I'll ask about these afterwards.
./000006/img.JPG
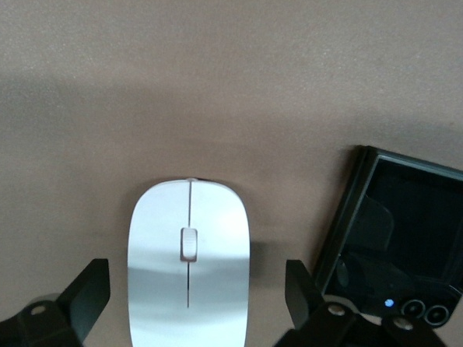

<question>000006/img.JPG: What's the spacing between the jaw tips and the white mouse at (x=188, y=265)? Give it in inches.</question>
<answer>about 1.4 in</answer>
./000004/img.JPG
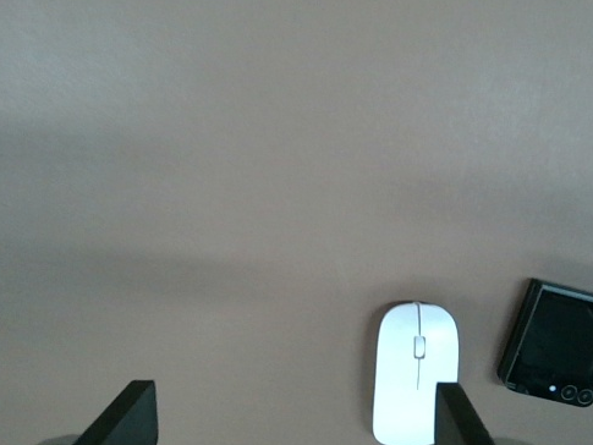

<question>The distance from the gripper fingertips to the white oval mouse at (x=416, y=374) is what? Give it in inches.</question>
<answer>about 7.1 in</answer>
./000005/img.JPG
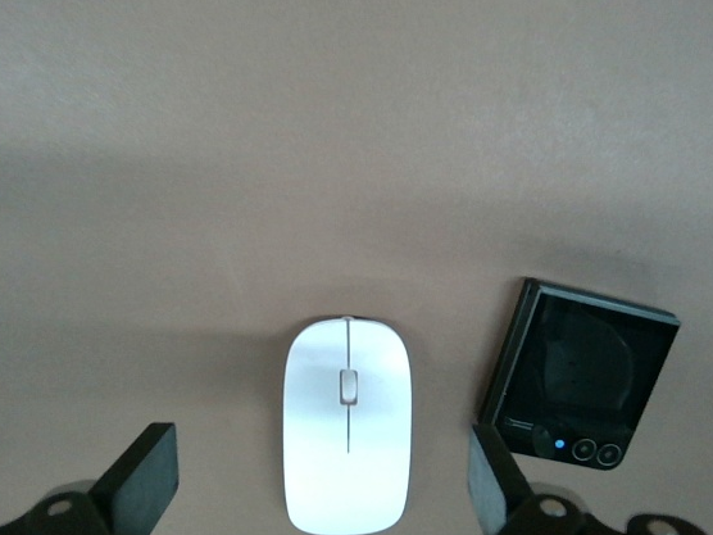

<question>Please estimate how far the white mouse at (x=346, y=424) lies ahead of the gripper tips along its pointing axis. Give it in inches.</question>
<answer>about 2.0 in</answer>
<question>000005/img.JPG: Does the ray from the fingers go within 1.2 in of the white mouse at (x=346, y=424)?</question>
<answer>yep</answer>
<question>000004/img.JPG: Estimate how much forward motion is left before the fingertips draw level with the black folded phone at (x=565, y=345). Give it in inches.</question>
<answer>about 6.9 in</answer>
